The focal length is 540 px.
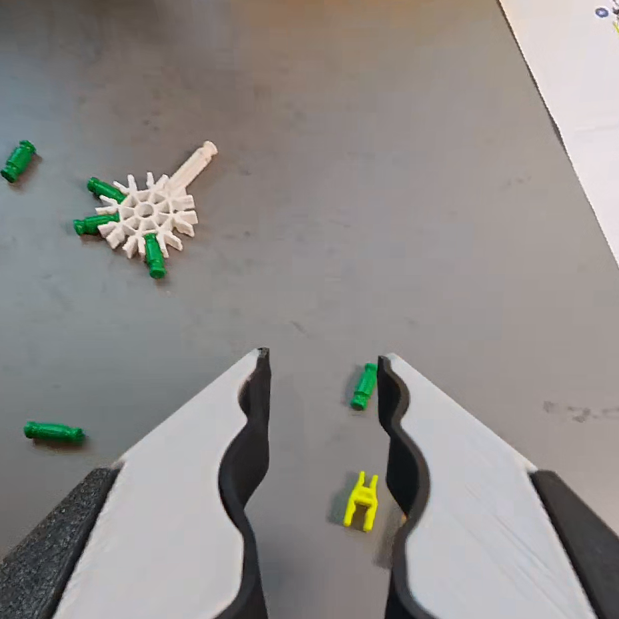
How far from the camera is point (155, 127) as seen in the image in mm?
256

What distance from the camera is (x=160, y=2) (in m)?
0.295

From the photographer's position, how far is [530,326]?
214mm

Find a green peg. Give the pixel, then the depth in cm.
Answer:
[361,387], 19.1 cm

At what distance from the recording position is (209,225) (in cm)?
23.2

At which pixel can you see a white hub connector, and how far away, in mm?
(146,213), 231 mm

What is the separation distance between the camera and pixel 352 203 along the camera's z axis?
24.1cm

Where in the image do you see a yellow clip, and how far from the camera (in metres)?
(361, 501), 0.170 metres

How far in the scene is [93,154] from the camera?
9.73 inches

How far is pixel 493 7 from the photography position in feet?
1.008

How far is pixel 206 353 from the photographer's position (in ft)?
0.664
